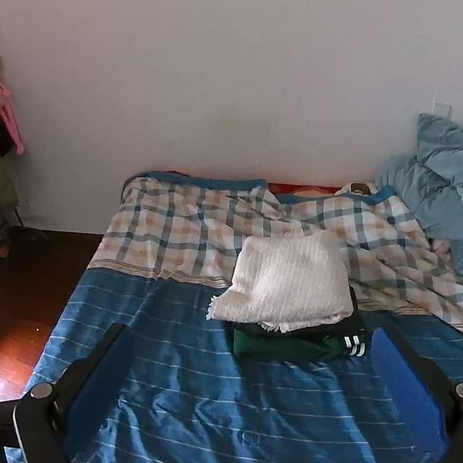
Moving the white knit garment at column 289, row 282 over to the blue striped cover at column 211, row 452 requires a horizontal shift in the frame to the left.
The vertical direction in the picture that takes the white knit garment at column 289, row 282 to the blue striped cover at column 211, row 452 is down.
